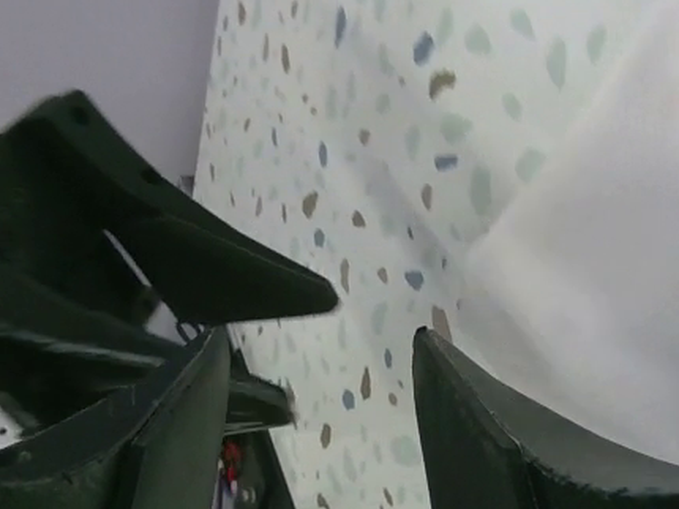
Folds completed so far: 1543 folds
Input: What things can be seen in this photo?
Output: Dark gripper fingers, a pale speckled surface, a plain white cloth-like item and some blurry dark and red things in the background.
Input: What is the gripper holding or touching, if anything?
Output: Nothing that can be clearly seen.
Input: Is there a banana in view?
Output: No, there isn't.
Input: Along the viewing direction, how far away is the white cloth at 659,226?
Output: 17.4 centimeters
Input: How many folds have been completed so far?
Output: So far, 1543 folds have been completed.
Input: Do we move right or left to line up with the white cloth at 659,226?
Output: right
